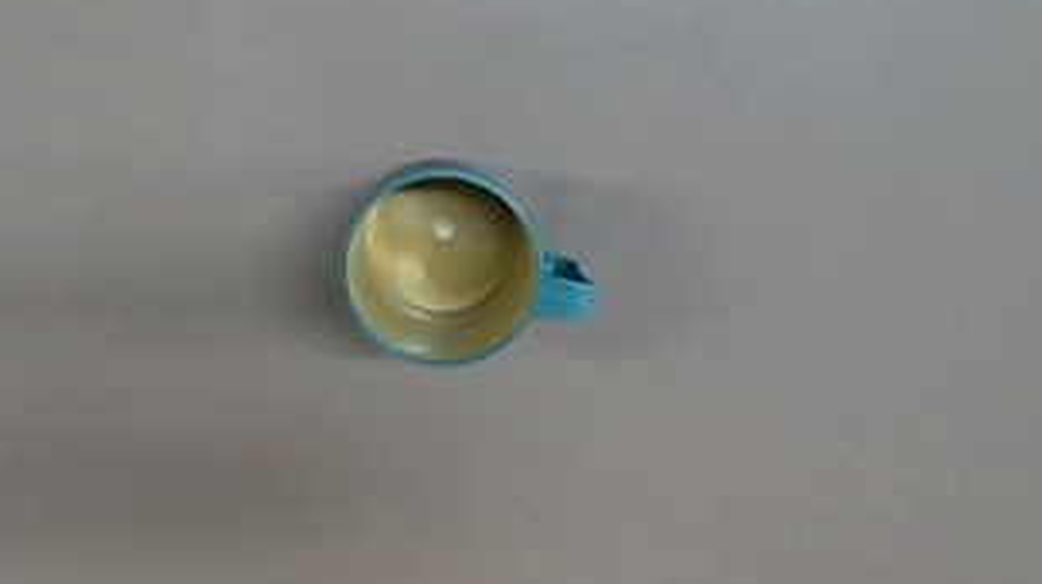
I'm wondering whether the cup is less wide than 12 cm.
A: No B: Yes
B
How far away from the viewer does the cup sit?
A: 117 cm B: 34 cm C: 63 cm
C
